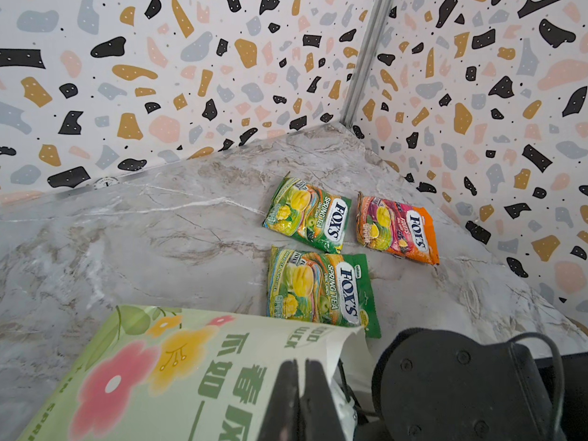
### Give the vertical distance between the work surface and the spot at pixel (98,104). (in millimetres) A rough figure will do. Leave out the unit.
122

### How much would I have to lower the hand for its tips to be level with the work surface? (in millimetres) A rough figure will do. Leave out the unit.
329

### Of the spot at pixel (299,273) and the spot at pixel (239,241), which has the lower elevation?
spot at pixel (239,241)

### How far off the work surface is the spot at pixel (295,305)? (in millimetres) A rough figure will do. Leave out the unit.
34

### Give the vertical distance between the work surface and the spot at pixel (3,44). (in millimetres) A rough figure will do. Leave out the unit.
214

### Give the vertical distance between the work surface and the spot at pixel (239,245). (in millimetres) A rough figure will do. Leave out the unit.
0

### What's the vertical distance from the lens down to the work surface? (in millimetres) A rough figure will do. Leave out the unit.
429

